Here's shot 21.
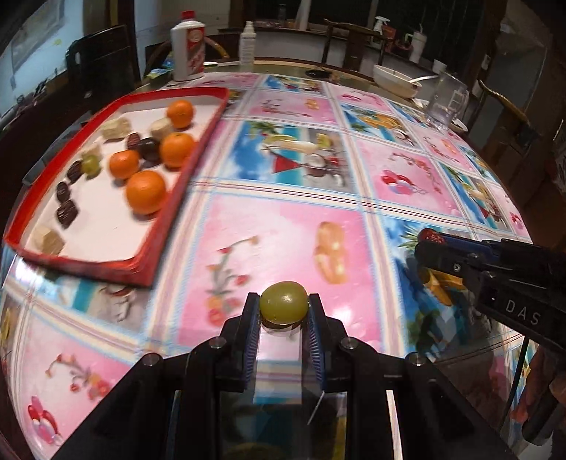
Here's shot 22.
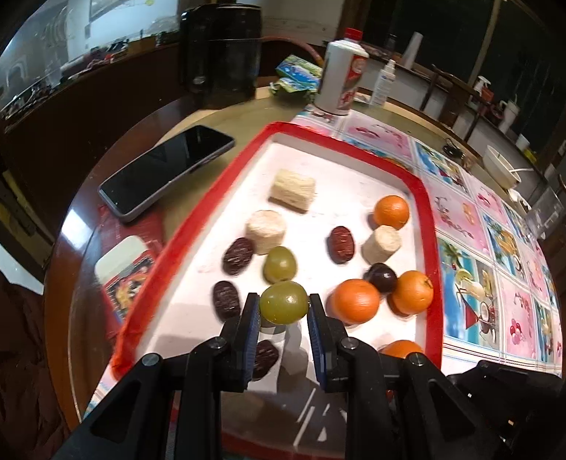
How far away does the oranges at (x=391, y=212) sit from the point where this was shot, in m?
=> 0.188m
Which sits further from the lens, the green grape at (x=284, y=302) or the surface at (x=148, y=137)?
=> the surface at (x=148, y=137)
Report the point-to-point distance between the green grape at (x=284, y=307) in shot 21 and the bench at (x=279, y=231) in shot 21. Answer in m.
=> 0.071m
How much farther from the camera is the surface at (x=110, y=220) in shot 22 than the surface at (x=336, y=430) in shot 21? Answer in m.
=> 0.093m
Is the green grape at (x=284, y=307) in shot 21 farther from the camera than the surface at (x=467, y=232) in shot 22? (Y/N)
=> N
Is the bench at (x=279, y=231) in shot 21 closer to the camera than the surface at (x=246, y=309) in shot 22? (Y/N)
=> N
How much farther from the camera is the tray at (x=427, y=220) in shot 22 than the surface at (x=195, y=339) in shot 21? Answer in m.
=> 0.096m
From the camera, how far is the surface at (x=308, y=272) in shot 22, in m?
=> 0.171m
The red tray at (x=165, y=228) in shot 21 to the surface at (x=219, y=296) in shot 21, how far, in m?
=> 0.059m
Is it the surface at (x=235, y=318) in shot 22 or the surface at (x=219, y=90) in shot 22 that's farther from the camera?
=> the surface at (x=219, y=90) in shot 22
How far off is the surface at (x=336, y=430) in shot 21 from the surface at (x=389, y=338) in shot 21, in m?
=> 0.068m
